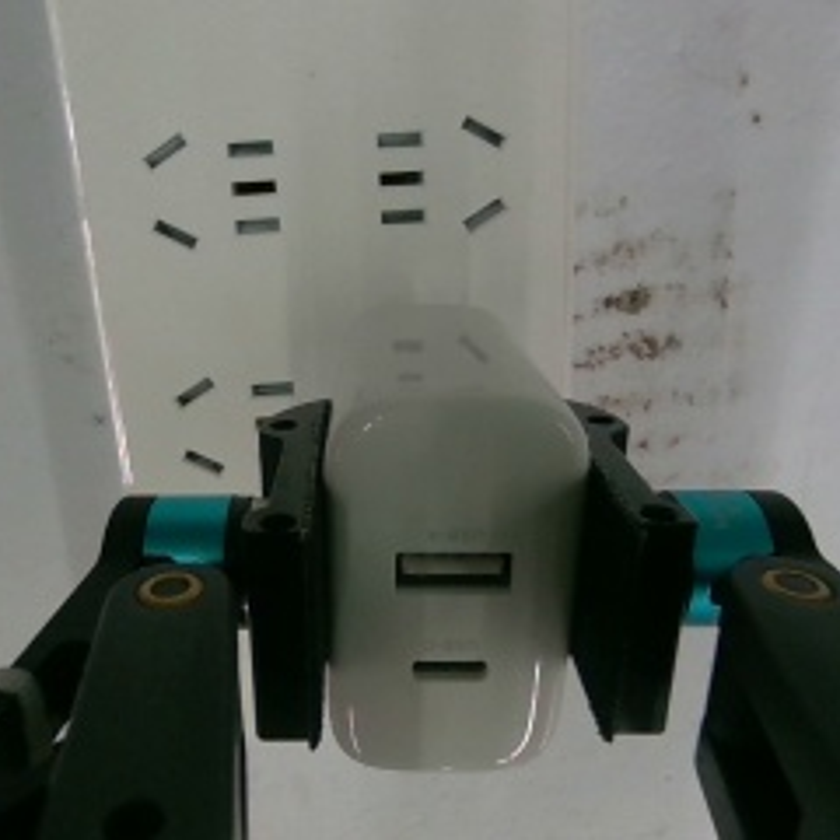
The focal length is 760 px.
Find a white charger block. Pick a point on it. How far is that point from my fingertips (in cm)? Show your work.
Where the fingertips would meet: at (416, 463), depth ≈ 11.2 cm
White charger block: at (456, 446), depth ≈ 8.6 cm
Ahead = object depth - fingertip depth = 8.6 - 11.2 = -2.6 cm
Right of the fingertips ≈ 0.2 cm
Down from the fingertips ≈ -0.3 cm
Total distance = sqrt(ahead^2 + right^2 + down^2) = sqrt((-2.6)^2 + 0.2^2 + (-0.3)^2) = 2.6 cm
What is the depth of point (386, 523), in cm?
8.8
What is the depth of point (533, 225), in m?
0.156
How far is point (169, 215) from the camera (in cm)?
15.3
